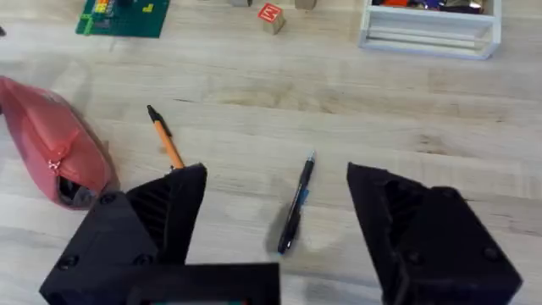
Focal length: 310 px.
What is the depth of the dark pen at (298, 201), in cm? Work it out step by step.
Physical span ≈ 13.8 cm
Edges: (281, 254), (314, 155)
Span in the image = √((314 − 281)² + (254 − 155)²) = 104 px
Distance from the camera = focal length × physical span / span in the image = 310 × 13.8 / 104 = 41.1 cm
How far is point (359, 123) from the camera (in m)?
0.44
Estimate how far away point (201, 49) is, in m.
0.51
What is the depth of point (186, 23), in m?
0.53
